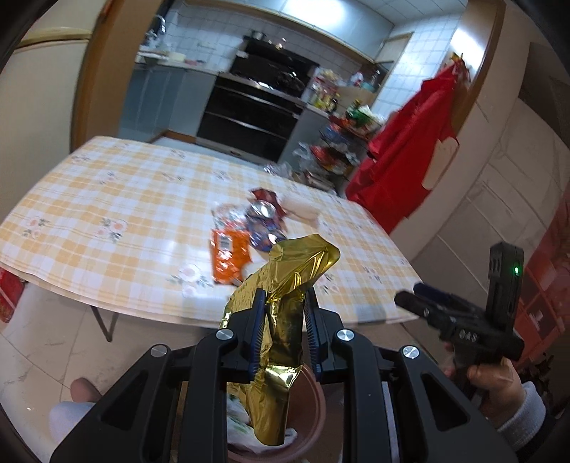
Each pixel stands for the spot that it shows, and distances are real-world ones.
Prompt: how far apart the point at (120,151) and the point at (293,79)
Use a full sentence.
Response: The distance from the point at (120,151) to the point at (293,79) is 183.1 centimeters.

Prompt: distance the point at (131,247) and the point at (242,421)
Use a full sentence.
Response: The vector from the point at (131,247) to the point at (242,421) has a length of 35.3 centimeters.

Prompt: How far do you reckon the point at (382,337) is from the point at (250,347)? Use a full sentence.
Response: The vector from the point at (382,337) to the point at (250,347) has a length of 125.1 centimeters.

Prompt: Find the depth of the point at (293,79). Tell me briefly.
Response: The point at (293,79) is at a depth of 170.6 centimeters.

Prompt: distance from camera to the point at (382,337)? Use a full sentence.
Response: Along the camera's viewing axis, the point at (382,337) is 105.3 centimeters out.

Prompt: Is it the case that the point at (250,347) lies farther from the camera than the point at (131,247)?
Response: No

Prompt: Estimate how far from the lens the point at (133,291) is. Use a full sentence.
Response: The distance between the camera and the point at (133,291) comes out to 25.5 centimeters.

